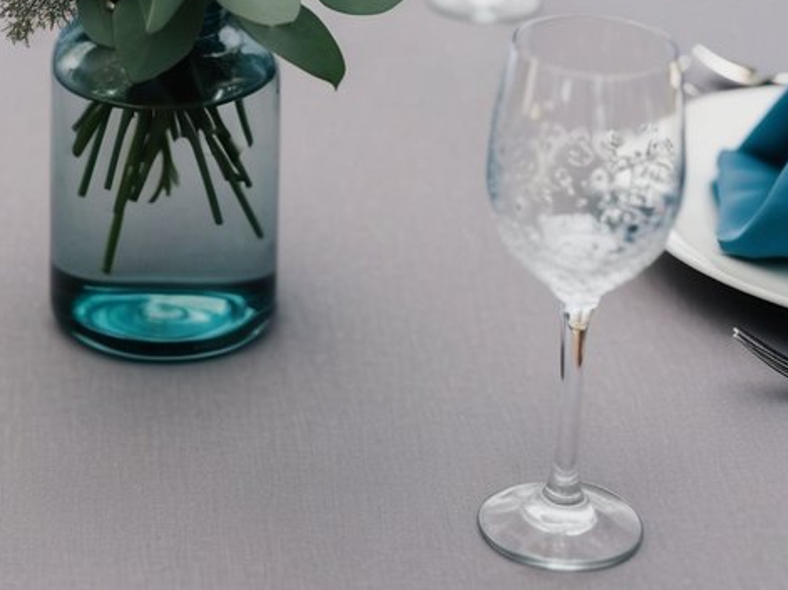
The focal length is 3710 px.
**Question:** what depth is the point at (181, 310) at
Give it in feet. Just the number.
**Answer:** 5.0

**Question:** what depth is the point at (204, 266) at
Give it in feet. Just the number.
**Answer:** 5.0

**Question:** what depth is the glass vase @ (164, 198) at
Give it in feet. Just the number.
**Answer:** 5.0

**Question:** what depth is the wine glass @ (579, 238) at
Give it in feet. Just the number.
**Answer:** 4.4

**Question:** what depth is the point at (168, 30) at
Give it in feet. Just the number.
**Answer:** 4.7

**Question:** what depth is the point at (66, 391) at
Give it in feet. Just the number.
**Answer:** 4.9

**Question:** Between the point at (181, 310) and the wine glass @ (579, 238), how far is it (feet)? Just the number.
**Answer:** 0.8

